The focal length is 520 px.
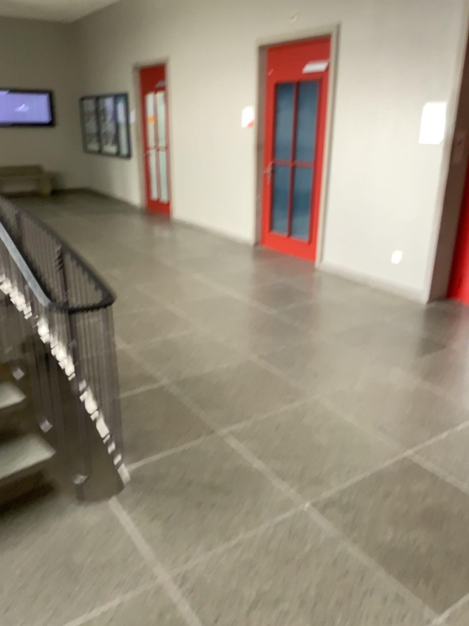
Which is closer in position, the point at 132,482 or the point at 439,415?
the point at 132,482

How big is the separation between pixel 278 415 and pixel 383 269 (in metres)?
2.53

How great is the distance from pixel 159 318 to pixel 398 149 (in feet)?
8.65

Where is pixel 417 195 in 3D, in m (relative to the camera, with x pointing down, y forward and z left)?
(-0.99, 4.65, -1.65)

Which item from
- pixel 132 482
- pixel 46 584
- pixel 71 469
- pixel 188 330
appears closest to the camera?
pixel 46 584

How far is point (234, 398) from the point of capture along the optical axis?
10.4 ft

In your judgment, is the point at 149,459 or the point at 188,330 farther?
the point at 188,330

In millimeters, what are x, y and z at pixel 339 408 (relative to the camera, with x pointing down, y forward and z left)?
(611, 3096, -634)

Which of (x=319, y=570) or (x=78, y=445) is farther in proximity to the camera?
(x=78, y=445)

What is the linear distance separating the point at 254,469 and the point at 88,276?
1307 mm

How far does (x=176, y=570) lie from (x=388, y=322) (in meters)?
2.98

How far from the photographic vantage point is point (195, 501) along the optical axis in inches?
90.3

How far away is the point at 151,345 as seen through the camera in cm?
391

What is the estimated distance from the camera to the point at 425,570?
6.39 feet

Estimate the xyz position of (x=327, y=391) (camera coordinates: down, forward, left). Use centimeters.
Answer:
(54, 329, -60)

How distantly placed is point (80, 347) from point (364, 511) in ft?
5.45

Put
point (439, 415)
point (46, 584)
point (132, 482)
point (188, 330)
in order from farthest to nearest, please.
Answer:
point (188, 330) > point (439, 415) > point (132, 482) > point (46, 584)

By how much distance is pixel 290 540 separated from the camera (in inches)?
82.5

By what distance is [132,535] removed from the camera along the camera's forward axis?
2.10 metres

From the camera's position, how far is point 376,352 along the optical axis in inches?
150

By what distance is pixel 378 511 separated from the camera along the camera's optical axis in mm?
2256

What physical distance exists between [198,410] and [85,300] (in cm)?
91

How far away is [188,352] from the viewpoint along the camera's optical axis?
380 centimetres
